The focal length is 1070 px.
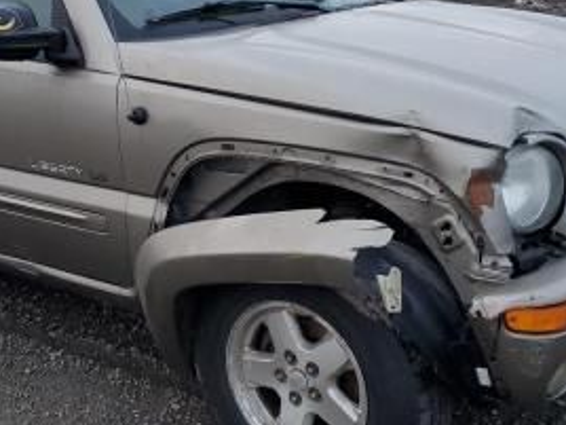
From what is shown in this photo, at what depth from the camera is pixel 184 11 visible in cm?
363

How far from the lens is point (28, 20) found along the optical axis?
3367 mm

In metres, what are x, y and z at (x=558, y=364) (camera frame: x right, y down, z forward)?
(0.70, 0.39, 2.80)

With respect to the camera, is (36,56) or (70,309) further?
(70,309)

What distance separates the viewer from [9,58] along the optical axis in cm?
339

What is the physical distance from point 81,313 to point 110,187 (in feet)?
4.39

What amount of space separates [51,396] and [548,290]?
2.03m

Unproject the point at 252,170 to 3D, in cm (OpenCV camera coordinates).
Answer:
(-9, -13, 321)

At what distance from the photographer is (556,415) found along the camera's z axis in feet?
12.6

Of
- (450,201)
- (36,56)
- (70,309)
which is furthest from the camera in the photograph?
(70,309)

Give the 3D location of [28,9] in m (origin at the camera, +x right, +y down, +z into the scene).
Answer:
(-0.83, -0.66, 3.43)

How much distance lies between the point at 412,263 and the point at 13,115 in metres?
1.60

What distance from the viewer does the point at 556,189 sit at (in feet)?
9.64

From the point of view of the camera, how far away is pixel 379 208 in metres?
3.12

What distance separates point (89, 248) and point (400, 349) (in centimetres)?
124

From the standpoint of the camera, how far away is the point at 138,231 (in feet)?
11.3

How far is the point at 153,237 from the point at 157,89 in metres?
0.46

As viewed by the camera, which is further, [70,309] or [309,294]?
[70,309]

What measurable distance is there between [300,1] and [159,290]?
131cm

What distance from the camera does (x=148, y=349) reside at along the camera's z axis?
14.2 feet

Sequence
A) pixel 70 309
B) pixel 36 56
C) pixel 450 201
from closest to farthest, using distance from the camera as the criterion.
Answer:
pixel 450 201 < pixel 36 56 < pixel 70 309

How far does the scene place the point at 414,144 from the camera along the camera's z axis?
2.82 metres

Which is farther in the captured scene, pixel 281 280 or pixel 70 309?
pixel 70 309
